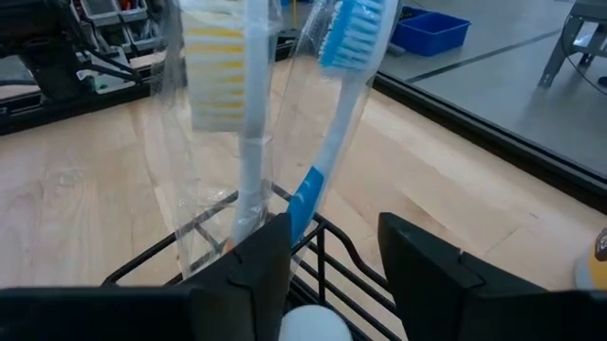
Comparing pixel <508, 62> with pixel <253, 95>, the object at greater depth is pixel <508, 62>.
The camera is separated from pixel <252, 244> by 78 millimeters.
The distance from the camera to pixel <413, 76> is 2349 millimeters.
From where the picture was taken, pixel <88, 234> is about 250 millimeters away.
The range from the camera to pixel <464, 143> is 316 millimeters.
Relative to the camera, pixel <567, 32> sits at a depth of 1955 millimeters.
